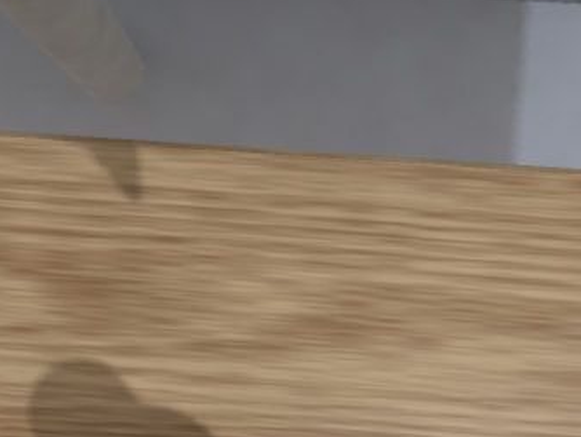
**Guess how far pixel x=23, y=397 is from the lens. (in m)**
0.24 m

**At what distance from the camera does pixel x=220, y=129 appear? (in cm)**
114 cm

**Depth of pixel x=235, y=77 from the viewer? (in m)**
1.15 m

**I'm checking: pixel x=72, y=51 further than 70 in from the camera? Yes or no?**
No

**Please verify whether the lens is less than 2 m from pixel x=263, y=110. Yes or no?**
Yes

